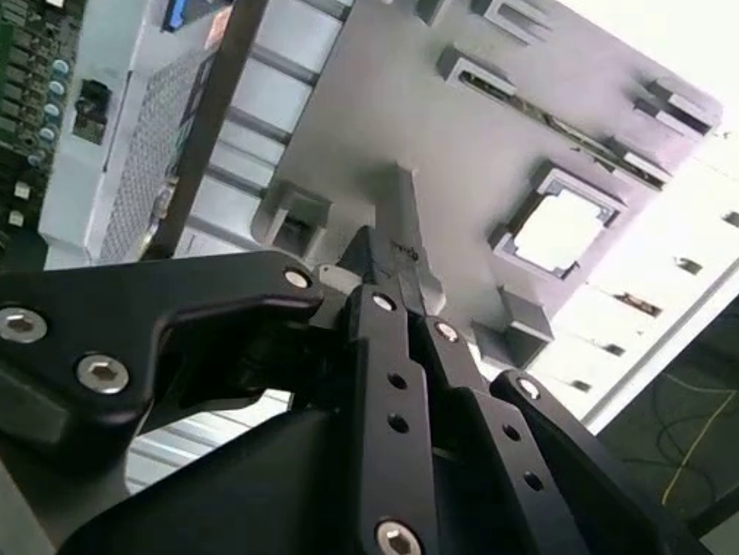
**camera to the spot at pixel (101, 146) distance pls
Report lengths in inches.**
roughly 7.2 in

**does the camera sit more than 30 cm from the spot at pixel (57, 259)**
no

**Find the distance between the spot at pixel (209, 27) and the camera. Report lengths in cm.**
roughly 26.2 cm

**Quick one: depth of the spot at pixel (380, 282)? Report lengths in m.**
roughly 0.140 m

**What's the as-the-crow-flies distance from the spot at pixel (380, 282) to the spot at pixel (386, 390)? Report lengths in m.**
roughly 0.051 m

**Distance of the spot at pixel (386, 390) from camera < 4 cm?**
no

